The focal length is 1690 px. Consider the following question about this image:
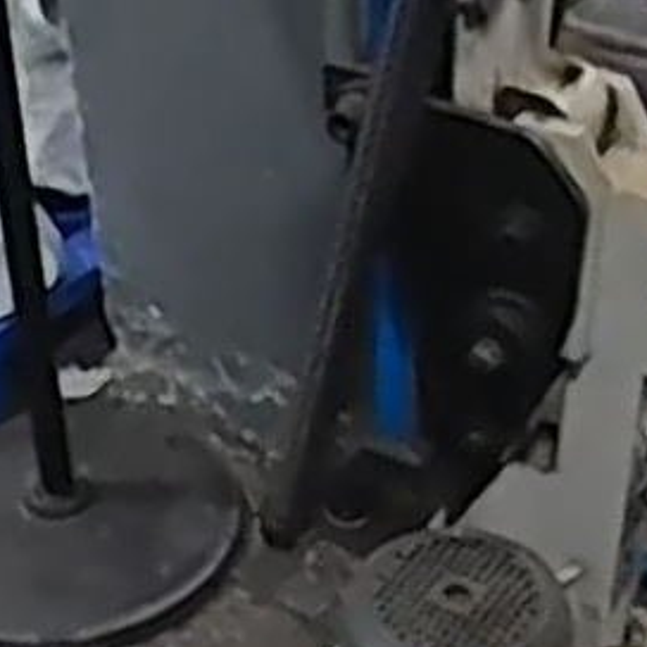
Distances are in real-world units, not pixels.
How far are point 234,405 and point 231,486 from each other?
0.425 feet

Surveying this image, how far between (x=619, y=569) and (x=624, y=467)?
0.113 meters

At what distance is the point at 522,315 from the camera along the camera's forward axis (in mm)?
1138

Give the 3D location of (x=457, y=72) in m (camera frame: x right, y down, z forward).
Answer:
(0.086, -0.159, 1.091)

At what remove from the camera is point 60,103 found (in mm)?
2030

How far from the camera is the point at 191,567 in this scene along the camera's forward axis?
69.87 inches

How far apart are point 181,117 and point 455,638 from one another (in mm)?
822

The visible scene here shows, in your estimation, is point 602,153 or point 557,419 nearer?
point 602,153

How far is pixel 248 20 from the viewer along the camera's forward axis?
166.5cm

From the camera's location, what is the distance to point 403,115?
1099 mm

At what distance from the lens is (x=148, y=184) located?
6.128 feet

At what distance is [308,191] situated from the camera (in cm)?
173.2

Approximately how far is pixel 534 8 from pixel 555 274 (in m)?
0.170

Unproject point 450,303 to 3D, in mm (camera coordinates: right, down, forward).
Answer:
(88, -14, 1166)

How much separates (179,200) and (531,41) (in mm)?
835

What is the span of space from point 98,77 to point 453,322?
781mm

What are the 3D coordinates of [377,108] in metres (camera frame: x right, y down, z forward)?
(0.034, -0.133, 1.066)

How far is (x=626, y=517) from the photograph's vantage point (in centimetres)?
126.9

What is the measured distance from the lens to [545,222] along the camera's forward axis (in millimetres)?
1089
